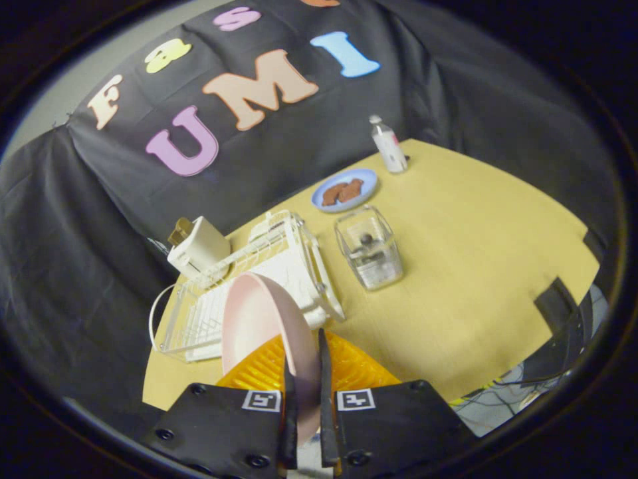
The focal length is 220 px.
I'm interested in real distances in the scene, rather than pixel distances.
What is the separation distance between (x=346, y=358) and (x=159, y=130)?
1.00 meters

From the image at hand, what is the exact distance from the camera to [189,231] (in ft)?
1.82

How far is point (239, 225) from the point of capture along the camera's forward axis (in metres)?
0.91

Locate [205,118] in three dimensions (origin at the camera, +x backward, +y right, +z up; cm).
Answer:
(-61.2, -42.0, 53.3)

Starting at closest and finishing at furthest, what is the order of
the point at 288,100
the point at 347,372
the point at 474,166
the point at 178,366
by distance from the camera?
the point at 347,372, the point at 178,366, the point at 474,166, the point at 288,100

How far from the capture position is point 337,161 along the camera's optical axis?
80.1 cm

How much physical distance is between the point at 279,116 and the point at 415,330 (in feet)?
2.70

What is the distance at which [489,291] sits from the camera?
0.722 ft

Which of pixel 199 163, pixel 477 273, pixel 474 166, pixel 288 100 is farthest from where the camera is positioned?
pixel 199 163

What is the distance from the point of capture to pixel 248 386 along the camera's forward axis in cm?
7.2

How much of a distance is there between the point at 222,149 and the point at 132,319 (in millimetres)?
904

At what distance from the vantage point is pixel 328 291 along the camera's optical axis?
0.33 metres

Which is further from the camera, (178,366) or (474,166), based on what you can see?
(474,166)

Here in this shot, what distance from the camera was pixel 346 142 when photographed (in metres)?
0.76

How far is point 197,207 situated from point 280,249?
536mm

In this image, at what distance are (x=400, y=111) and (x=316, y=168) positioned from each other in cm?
44.3

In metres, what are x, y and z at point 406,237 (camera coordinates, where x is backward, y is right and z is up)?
(-0.388, 0.165, 0.005)

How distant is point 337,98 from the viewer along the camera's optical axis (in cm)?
64.0

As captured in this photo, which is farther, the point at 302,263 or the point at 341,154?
the point at 341,154

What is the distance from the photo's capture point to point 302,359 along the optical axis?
9.2cm

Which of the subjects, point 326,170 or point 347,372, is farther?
point 326,170

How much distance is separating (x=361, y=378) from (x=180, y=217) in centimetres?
98.7

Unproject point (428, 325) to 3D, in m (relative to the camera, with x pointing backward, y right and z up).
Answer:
(-0.233, 0.143, -0.124)
